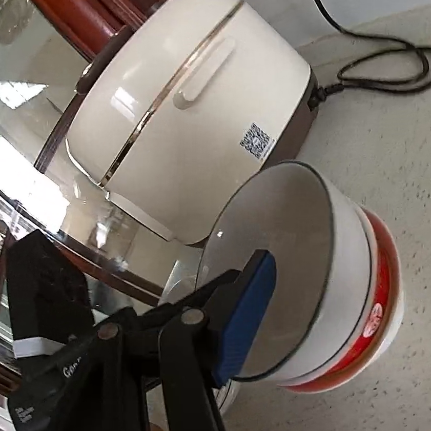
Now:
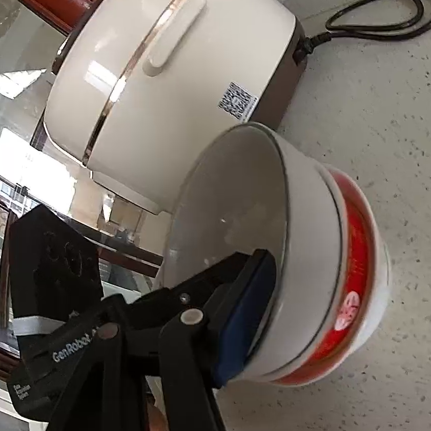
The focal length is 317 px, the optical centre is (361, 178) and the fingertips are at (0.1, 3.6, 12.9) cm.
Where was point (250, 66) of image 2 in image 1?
[270, 109]
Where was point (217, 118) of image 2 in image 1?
[239, 155]
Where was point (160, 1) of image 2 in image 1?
[190, 38]
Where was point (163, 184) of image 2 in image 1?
[179, 213]
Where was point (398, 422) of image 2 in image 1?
out of view
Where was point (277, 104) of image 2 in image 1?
[291, 147]
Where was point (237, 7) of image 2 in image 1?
[261, 53]
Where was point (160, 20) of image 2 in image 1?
[191, 57]
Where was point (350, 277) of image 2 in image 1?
[376, 292]
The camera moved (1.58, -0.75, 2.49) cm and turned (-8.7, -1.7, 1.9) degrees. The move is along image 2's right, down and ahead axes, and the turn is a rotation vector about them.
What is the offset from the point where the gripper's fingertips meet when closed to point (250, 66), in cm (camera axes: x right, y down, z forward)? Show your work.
Same point in image 1: (270, 109)
Lens distortion: too large to triangulate
Depth: about 25.2 cm
Right of the camera: about -9.7 cm
Down from the camera: about -9.8 cm
From the fingertips = (right, down, depth) - fingertips = (-9.7, -9.8, 25.2) - (0.1, 3.6, 12.9) = (-9.8, -13.4, 12.3) cm
Between the fingers? no
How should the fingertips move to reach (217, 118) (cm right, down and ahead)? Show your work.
Same point in image 1: (239, 155)
Lens distortion: too large to triangulate
Depth: about 24.0 cm
Right of the camera: about -11.9 cm
Down from the camera: about -5.0 cm
From the fingertips = (right, down, depth) - fingertips = (-11.9, -5.0, 24.0) - (0.1, 3.6, 12.9) = (-12.0, -8.6, 11.1) cm
Between the fingers? no
